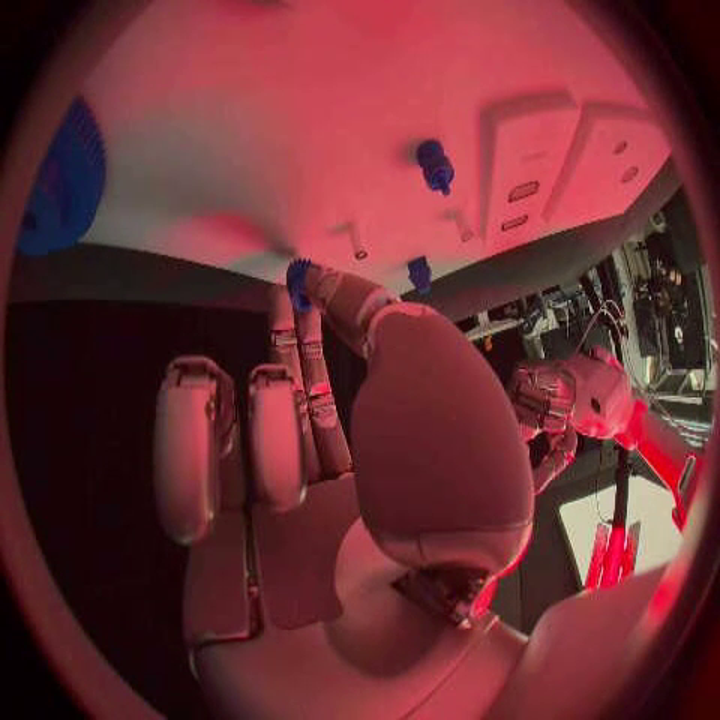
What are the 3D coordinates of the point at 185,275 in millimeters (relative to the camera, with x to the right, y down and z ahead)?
(-116, -47, 105)

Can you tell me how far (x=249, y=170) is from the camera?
0.201ft

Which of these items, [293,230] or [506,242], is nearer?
[293,230]

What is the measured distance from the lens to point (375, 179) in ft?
0.275

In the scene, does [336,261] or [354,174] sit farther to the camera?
[336,261]

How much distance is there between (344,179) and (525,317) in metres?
1.536

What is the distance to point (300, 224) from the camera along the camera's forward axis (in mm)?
101

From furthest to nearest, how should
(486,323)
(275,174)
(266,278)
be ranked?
(486,323)
(266,278)
(275,174)

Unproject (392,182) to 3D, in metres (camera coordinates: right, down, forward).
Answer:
(0.020, -0.073, 0.087)

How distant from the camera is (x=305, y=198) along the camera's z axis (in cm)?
8.5

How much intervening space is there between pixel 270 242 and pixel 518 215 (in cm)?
17.8

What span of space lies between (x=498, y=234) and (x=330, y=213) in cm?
14.4

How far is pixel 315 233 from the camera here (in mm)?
111

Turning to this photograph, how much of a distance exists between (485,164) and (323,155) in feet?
0.282

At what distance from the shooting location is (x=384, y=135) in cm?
6.3

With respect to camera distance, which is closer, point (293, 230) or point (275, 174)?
point (275, 174)

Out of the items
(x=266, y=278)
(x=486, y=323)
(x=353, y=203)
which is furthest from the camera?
(x=486, y=323)

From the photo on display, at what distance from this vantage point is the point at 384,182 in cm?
8.7

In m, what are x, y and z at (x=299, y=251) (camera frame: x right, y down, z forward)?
(-0.036, -0.057, 0.122)

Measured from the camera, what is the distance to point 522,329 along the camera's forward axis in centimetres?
106.6

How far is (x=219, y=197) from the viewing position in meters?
0.066

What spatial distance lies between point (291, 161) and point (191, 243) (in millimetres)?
66

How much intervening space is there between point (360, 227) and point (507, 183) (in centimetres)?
9.5
